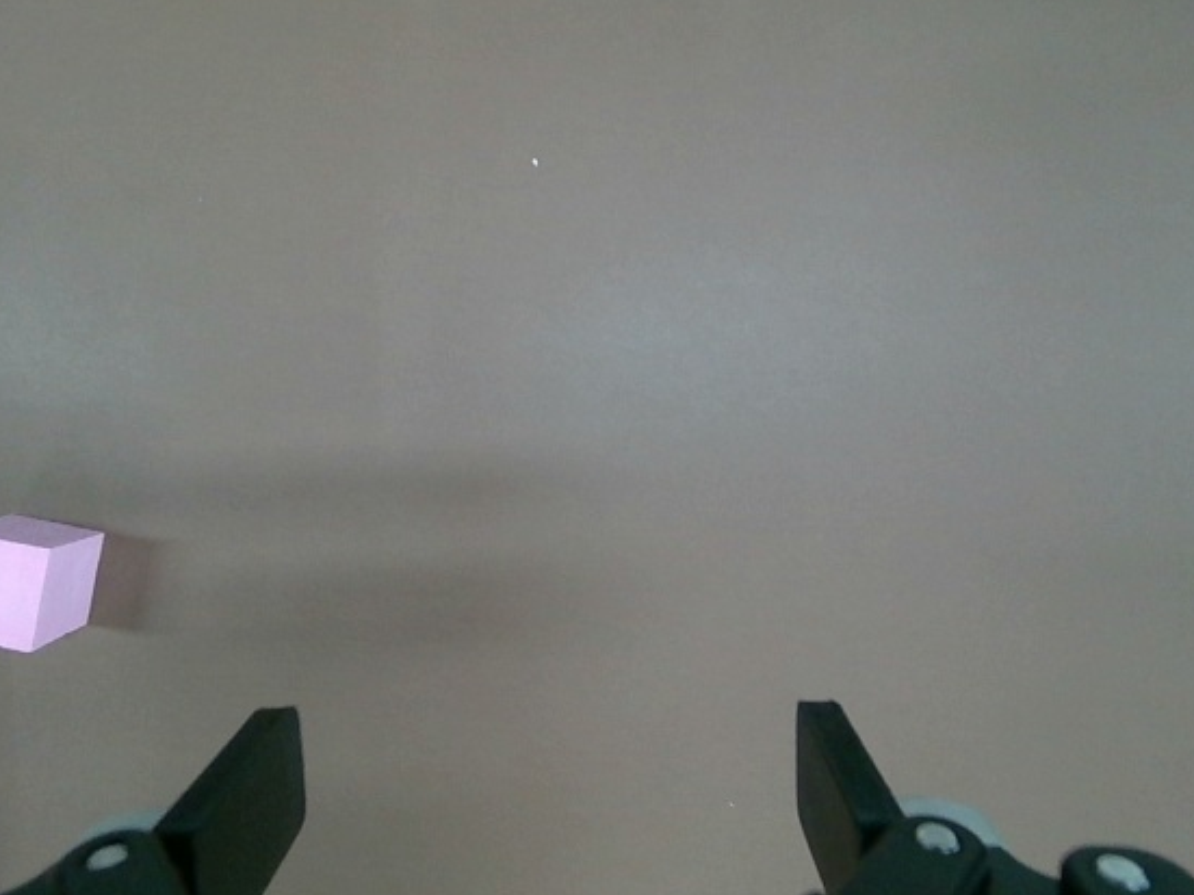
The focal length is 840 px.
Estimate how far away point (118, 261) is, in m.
0.543
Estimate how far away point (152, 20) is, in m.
0.541
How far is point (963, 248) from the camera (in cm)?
56.7
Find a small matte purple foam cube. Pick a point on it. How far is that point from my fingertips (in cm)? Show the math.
Where the fingertips would meet: at (549, 718), depth ≈ 16.4 cm
Small matte purple foam cube: at (16, 584), depth ≈ 48.7 cm
Ahead = object depth - fingertip depth = 48.7 - 16.4 = 32.3 cm
Right of the fingertips ≈ -33.5 cm
Down from the fingertips ≈ 4.1 cm
Distance = √(ahead² + right² + down²) = √(32.3² + (-33.5)² + 4.1²) = 46.7 cm
